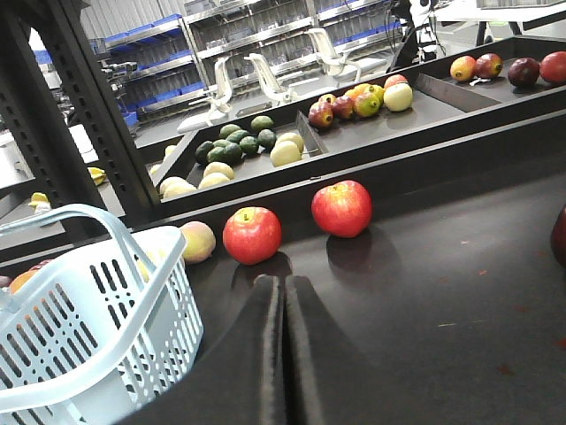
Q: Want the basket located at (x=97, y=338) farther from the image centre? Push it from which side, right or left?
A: right
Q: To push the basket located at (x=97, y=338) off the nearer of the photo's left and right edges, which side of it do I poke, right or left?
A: right
